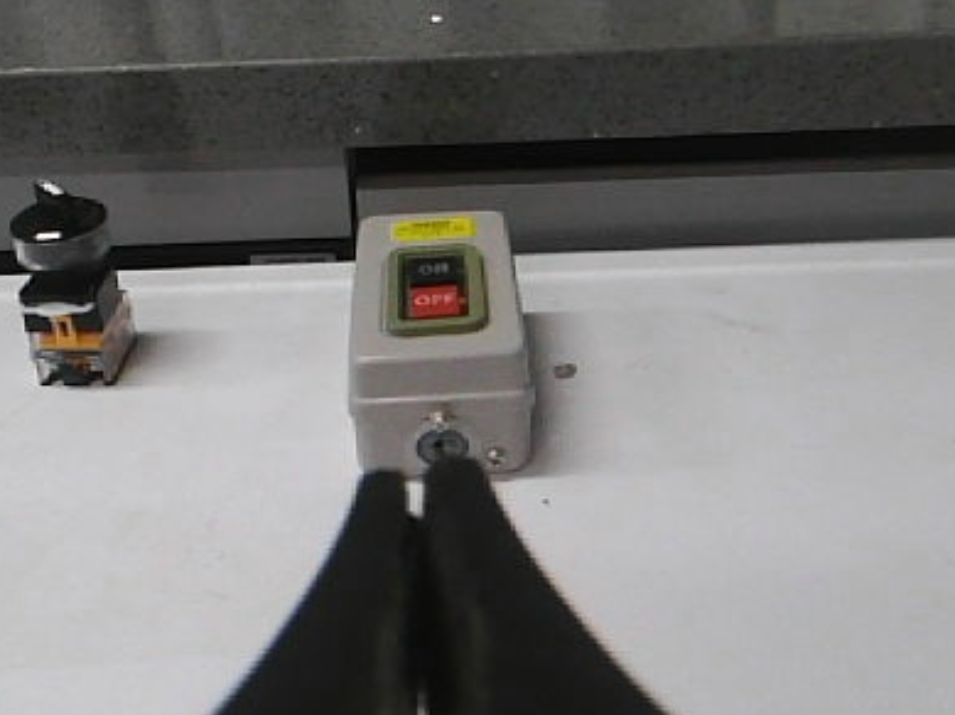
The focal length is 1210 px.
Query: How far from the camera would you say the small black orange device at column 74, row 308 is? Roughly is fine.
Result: 17 inches
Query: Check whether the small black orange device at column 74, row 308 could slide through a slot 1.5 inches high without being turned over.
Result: No
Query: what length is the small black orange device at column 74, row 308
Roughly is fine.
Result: 3 inches
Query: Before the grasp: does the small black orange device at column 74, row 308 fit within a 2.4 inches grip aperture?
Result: Yes
